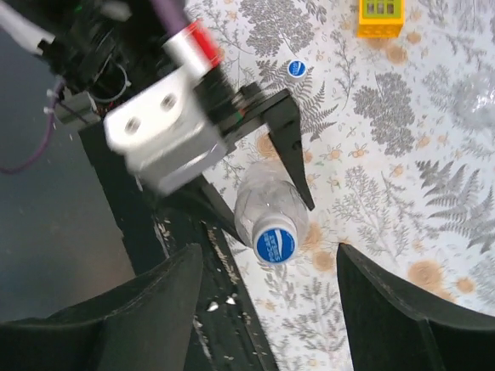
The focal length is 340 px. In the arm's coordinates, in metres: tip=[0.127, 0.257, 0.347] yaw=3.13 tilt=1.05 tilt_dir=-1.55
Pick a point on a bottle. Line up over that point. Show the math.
Bottle: pixel (270, 211)
Spot straight below the gripper: (277, 255)
Error right in the image ≈ -0.005 m
Error up in the image ≈ 0.031 m
Image right, in the arm's axes = (cos(yaw), sin(yaw)) = (cos(3.13), sin(3.13)) = (-1.000, 0.012)
Image up, in the arm's axes = (-sin(yaw), cos(yaw)) = (-0.012, -1.000)
Move = error right · image right + error up · image up = -0.005 · (-1.000, 0.012) + 0.031 · (-0.012, -1.000) = (0.005, -0.031) m
New position = tip + move = (0.127, 0.257) + (0.005, -0.031) = (0.132, 0.226) m
Length of the move = √(0.005² + (-0.031)²) = 0.031 m
Lined up before moving (within 0.02 m)? 0.031 ≥ 0.02, so no
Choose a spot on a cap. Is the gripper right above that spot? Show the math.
Cap: pixel (275, 231)
Spot straight below the gripper: (277, 255)
Error right in the image ≈ 0.000 m
Error up in the image ≈ 0.015 m
Image right, in the arm's axes = (cos(yaw), sin(yaw)) = (cos(3.13), sin(3.13)) = (-1.000, 0.012)
Image up, in the arm's axes = (-sin(yaw), cos(yaw)) = (-0.012, -1.000)
Move = error right · image right + error up · image up = 0.000 · (-1.000, 0.012) + 0.015 · (-0.012, -1.000) = (0.000, -0.015) m
New position = tip + move = (0.127, 0.257) + (0.000, -0.015) = (0.127, 0.242) m
Length of the move = √(0.000² + (-0.015)²) = 0.015 m
Lined up (within 0.02 m)? 0.015 < 0.02, so yes
